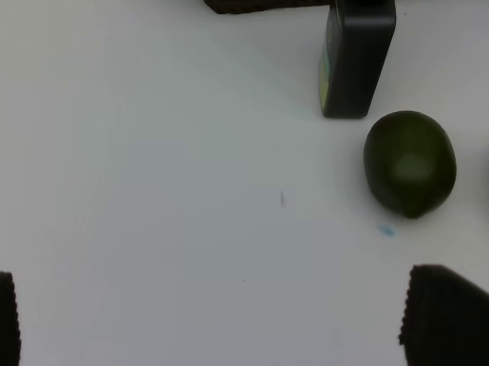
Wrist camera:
So in this frame, is the bottle at (361, 27) off to the left or the right of the gripper?
right
which direction should the gripper slide sideways so it gets closer to the green fruit at (409, 155)?
right
